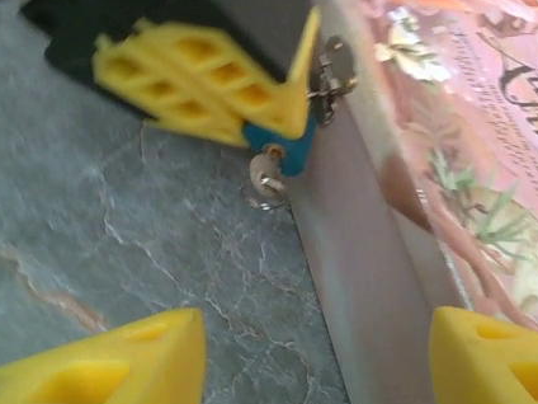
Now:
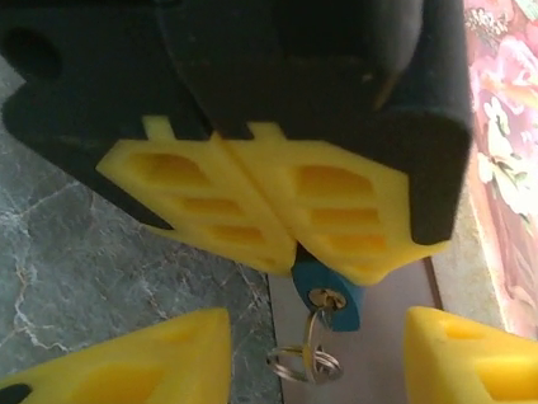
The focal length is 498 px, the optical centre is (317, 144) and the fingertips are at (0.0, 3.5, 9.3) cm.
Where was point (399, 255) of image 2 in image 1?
[286, 100]
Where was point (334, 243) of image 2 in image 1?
[245, 100]
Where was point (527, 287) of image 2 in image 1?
[424, 123]
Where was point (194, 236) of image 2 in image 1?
[175, 122]
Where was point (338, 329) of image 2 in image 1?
[287, 173]
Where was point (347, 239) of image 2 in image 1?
[246, 94]
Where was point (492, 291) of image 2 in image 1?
[389, 127]
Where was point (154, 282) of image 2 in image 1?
[194, 201]
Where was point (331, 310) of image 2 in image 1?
[278, 159]
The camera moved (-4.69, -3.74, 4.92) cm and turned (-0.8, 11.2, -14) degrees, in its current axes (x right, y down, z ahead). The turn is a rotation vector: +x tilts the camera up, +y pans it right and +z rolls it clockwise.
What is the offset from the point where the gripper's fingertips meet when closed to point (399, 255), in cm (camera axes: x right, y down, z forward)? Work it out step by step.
Same point in image 1: (286, 100)
Lens distortion: small
Corrected for the turn = (286, 100) rotated by (0.8, -11.2, 14) degrees = (200, 73)
Disparity in x = 200 - 399 = -199 px
Pixels from centre = 200 - 317 = -117 px
Depth = (focal length * move right - pixels from centre * move ahead) / disparity = (498 * (-4.69) - (-117) * 4.92) / (-199) = (-2335.62 - (-575.64)) / (-199) = -1759.98 / (-199) = 8.8 cm
Right of the camera = (x - centre x) * depth / focal length = (399 - 317) * 8.8 / 498 = 1.4 cm
Down from the camera = (y - centre y) * depth / focal length = (255 - 144) * 8.8 / 498 = 2.0 cm
Offset = (right, down, depth) - fingertips = (1.4, 2.0, 8.8) - (0.0, 3.5, 9.3) = (1.4, -1.5, -0.5) cm
Between the fingers? maybe
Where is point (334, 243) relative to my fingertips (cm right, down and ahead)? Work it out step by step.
Same point in image 1: (245, 100)
Lens distortion: small
Corrected for the turn = (245, 100) rotated by (0.8, -11.2, 14) degrees = (157, 62)
Disparity in y = 62 - 243 = -181 px
Pixels from centre = 62 - 144 = -82 px
Depth = (focal length * move down - pixels from centre * move ahead) / disparity = (498 * (-3.74) - (-82) * 4.92) / (-181) = (-1862.52 - (-403.44)) / (-181) = -1459.08 / (-181) = 8.1 cm
Right of the camera = (x - centre x) * depth / focal length = (334 - 317) * 8.1 / 498 = 0.3 cm
Down from the camera = (y - centre y) * depth / focal length = (243 - 144) * 8.1 / 498 = 1.6 cm
Offset = (right, down, depth) - fingertips = (0.3, 1.6, 8.1) - (0.0, 3.5, 9.3) = (0.3, -1.9, -1.2) cm
Between the fingers? no
